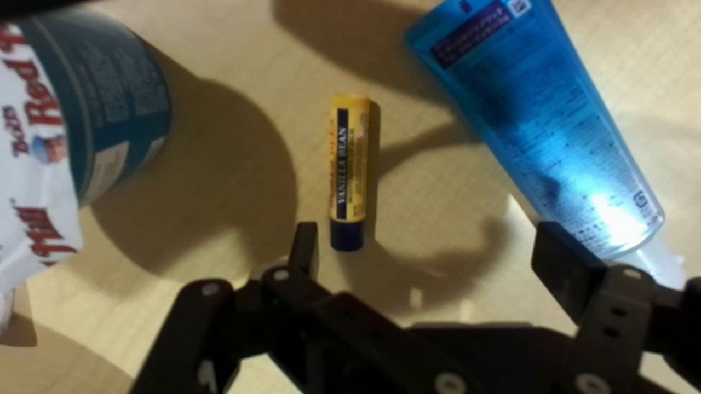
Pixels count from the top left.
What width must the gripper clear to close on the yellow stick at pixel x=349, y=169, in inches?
0.6 inches
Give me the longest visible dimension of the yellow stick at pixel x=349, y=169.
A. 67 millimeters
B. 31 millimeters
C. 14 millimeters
A
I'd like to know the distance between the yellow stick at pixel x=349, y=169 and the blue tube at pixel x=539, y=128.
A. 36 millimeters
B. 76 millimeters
B
